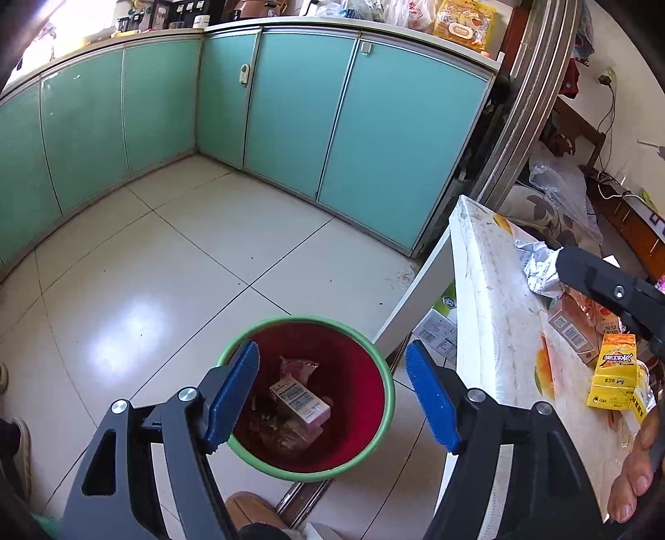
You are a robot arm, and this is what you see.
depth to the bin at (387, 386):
32 centimetres.
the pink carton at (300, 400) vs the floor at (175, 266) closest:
The pink carton.
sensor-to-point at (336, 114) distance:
72 centimetres.
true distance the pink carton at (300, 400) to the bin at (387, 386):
17 centimetres.
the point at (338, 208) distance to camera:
95 centimetres.
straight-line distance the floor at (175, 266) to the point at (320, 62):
81 centimetres.
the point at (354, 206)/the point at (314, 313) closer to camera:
The point at (314, 313).
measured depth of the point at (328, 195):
94 centimetres.
